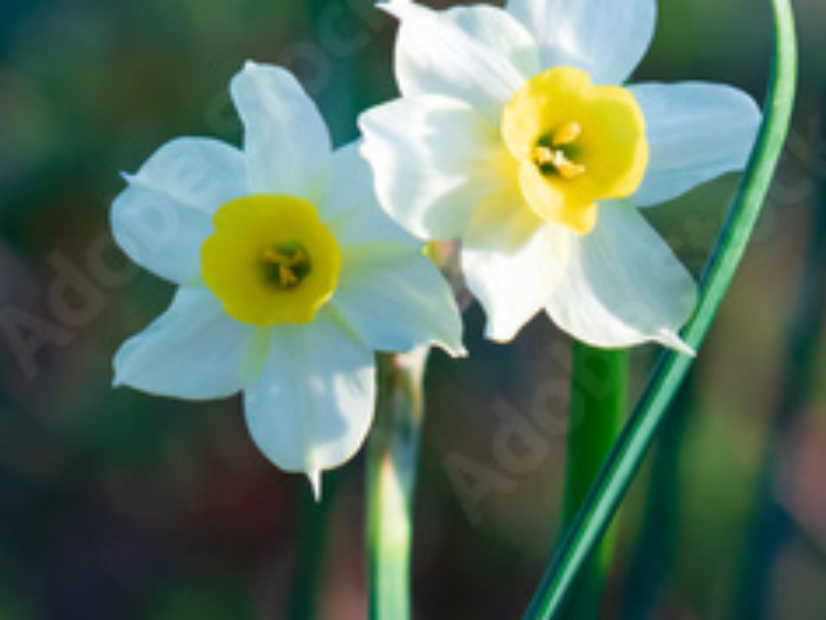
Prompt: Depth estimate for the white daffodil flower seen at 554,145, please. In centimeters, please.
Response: Close to 24.8 cm.

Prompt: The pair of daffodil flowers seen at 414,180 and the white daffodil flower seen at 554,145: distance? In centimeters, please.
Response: Around 1.5 cm, point to point.

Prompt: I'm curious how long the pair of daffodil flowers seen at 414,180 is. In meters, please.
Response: Roughly 0.069 m.

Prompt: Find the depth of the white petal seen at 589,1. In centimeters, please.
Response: The depth is 24.8 cm.

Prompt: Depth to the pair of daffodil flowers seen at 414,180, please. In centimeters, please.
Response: Roughly 24.4 cm.

